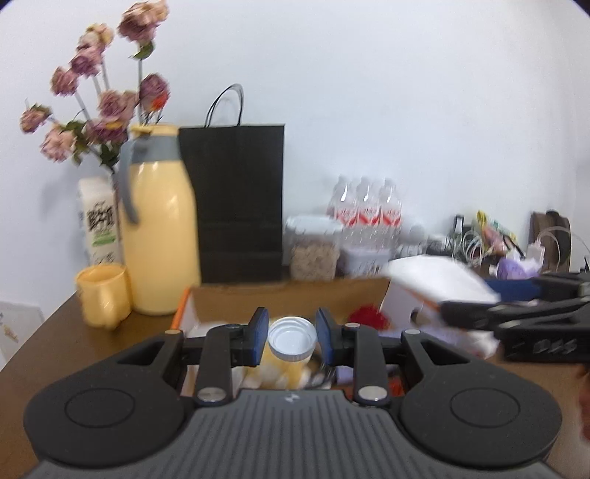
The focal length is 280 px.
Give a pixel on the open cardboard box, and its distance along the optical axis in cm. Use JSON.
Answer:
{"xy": [288, 295], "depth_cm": 41.0}

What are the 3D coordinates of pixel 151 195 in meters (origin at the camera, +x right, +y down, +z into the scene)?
(-0.218, -0.078, 0.378)

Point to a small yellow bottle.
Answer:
(291, 363)

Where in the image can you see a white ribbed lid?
[292,338]

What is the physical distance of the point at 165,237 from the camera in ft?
1.32

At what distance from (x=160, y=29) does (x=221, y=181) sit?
48.2 centimetres

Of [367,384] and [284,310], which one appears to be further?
[284,310]

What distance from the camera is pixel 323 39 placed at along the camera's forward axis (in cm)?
57.0

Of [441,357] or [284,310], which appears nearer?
[441,357]

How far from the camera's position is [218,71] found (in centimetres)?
55.7

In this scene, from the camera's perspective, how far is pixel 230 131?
1.679 ft

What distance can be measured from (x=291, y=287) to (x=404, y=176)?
0.50m

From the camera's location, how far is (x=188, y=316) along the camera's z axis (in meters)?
0.34

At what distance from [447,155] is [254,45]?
2.064 feet

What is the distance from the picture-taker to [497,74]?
2.163 feet

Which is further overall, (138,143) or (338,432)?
(138,143)

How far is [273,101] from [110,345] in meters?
0.61

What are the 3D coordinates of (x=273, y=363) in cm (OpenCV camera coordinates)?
(-1.8, 10.4, 23.0)

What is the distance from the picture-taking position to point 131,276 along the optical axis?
0.41 m

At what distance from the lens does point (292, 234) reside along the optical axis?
1.857 ft
